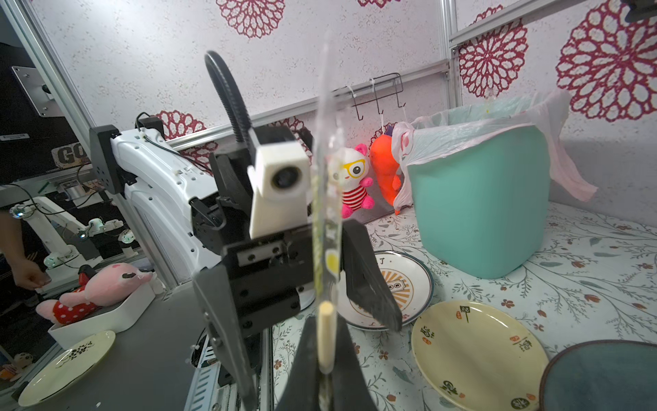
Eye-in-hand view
Does the cream plate @ column 480, row 357 lie left or right of the jaws? Tell me briefly.
Going by the photo, right.
how far ahead along the gripper direction is the white plate @ column 407, row 276
Report lengths in centimetres. Tell me briefly.
Roughly 29.2 cm.
Project the fingertip-to-cream plate @ column 480, row 357 vector onto the approach axis: how long is it? Report lengths in centimetres. Tell me briefly.
Estimated 12.5 cm.
Is the white plate @ column 407, row 276 found on the right side of the jaws from the camera's view?
Yes.
Camera frame question: should the TCP go up or down to point at the cream plate @ column 480, row 357? Answer in a sentence.
The gripper should go down.
